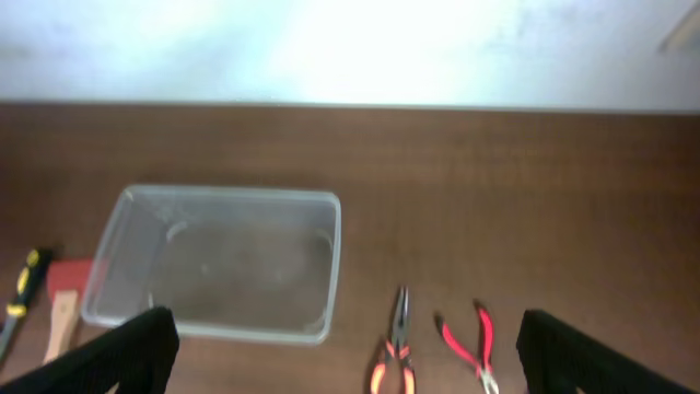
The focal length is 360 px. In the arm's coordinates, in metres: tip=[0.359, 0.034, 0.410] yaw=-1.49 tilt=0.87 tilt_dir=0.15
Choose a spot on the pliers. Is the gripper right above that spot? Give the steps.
Pliers: pixel (395, 349)
Where the gripper would land: (372, 354)
Gap right in the picture: about 0.031 m
Gap up in the picture: about 0.006 m
Picture right, in the arm's axes = (cos(yaw), sin(yaw)) = (cos(-1.49), sin(-1.49)) = (0.081, -0.997)
Picture up, in the arm's axes = (-sin(yaw), cos(yaw)) = (0.997, 0.081)
Move = gap right * picture right + gap up * picture up = 0.031 * (0.081, -0.997) + 0.006 * (0.997, 0.081) = (0.008, -0.030) m
Goal = tip + move = (0.359, 0.034) + (0.008, -0.030) = (0.367, 0.004) m
Length of the move = sqrt(0.008^2 + (-0.030)^2) = 0.031 m
Lined up (within 0.02 m)? 0.031 >= 0.02, so no
